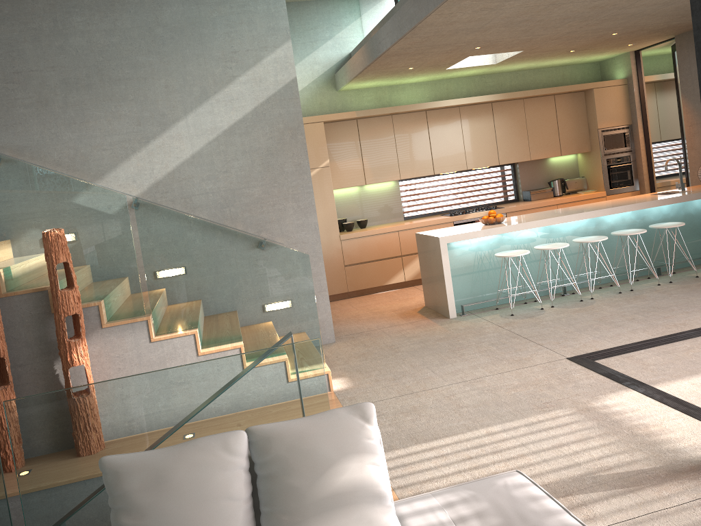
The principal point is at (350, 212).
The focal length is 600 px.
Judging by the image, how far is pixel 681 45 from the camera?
8.17 meters

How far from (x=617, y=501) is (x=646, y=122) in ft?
25.2

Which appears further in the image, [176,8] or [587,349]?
[176,8]

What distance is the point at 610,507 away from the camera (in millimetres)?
2805

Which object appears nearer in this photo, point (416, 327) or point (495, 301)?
point (416, 327)

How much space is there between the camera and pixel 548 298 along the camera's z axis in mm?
6864

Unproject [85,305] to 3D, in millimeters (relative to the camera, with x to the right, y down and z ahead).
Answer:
(-1948, 682, 4442)

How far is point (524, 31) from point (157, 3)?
149 inches

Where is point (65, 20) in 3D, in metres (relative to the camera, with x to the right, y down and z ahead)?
(-2.67, -1.79, 5.66)

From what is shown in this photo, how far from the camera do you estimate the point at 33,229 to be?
4434mm

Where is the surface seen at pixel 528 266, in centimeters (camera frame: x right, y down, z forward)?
(204, 63, 696)

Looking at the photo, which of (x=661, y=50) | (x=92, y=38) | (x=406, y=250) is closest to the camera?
(x=92, y=38)

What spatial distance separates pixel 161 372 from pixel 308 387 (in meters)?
0.65

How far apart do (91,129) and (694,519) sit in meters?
5.46

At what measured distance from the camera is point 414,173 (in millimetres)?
8831

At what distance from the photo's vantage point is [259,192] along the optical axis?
6.10 meters

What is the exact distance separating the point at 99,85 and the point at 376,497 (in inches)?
194

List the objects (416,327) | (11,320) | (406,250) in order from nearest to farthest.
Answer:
(11,320)
(416,327)
(406,250)

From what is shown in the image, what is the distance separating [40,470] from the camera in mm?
2517

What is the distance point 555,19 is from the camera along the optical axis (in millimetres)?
6078

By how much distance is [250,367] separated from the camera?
8.84ft

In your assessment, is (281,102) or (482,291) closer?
(281,102)

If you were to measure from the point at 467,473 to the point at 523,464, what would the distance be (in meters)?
0.31
